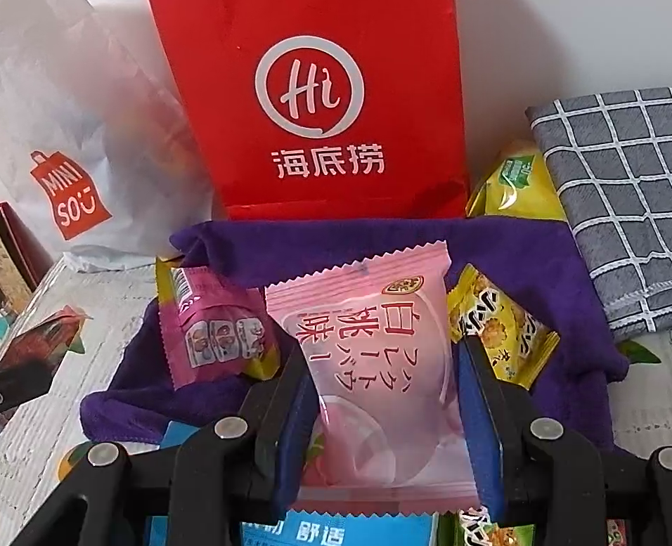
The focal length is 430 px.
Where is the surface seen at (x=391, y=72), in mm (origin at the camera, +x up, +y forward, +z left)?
(139, 277, -37)

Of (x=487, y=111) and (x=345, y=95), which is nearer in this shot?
(x=345, y=95)

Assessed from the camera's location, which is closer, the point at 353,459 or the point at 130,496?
the point at 130,496

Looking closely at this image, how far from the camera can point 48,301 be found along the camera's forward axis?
17.11 inches

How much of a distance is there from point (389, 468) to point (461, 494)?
0.019m

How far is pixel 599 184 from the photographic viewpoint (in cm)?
29.5

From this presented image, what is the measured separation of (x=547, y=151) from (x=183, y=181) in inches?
13.15

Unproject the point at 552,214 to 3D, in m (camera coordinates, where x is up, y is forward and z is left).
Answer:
(0.045, 0.315, -0.173)

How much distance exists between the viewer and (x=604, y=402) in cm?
20.3

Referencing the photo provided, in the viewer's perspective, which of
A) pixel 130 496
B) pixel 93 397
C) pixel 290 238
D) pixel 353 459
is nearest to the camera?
pixel 130 496

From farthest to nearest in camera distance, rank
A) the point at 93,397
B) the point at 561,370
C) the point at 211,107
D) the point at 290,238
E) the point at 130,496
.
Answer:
the point at 290,238 > the point at 211,107 > the point at 93,397 > the point at 561,370 > the point at 130,496

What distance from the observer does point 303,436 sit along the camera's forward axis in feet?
0.288

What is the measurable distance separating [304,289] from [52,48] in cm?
33.0

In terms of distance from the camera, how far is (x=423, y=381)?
105 millimetres

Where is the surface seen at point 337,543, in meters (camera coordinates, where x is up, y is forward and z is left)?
(-0.119, 0.165, 0.003)

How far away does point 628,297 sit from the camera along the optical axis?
9.66 inches

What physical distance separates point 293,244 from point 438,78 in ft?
0.619

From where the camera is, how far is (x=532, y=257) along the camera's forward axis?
0.310 meters

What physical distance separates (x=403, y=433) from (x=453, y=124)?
26.0cm

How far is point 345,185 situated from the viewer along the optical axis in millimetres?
354

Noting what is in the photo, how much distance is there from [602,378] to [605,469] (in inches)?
7.26

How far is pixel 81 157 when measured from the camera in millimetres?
332

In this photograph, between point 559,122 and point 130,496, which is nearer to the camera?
point 130,496
